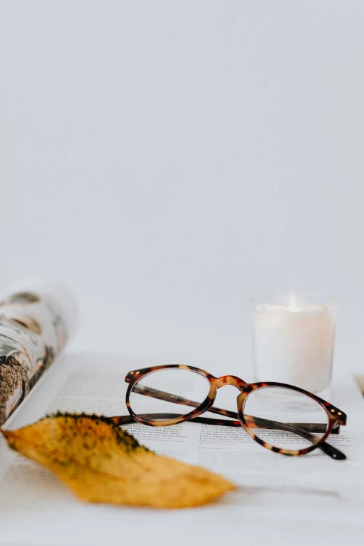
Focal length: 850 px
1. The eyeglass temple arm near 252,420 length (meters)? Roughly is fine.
0.14
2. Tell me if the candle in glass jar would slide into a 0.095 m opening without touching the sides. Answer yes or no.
yes
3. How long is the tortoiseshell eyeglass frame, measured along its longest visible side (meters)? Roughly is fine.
0.14
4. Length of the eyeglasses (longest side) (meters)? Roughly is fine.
0.15
